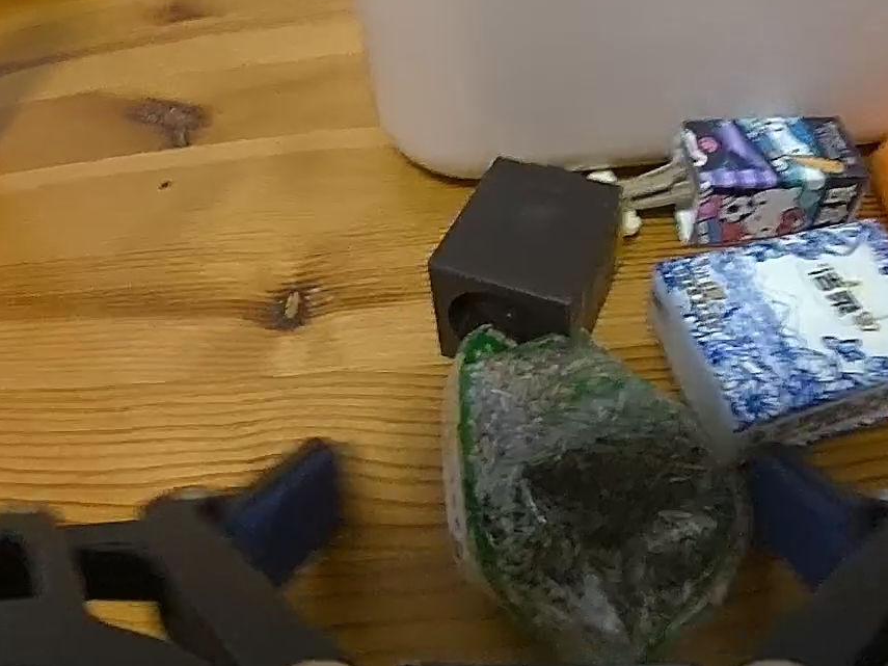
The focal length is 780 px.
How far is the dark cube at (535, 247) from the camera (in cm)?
17.0
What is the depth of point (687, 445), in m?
0.132
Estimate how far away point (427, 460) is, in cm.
16.2
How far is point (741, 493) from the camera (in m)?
0.130
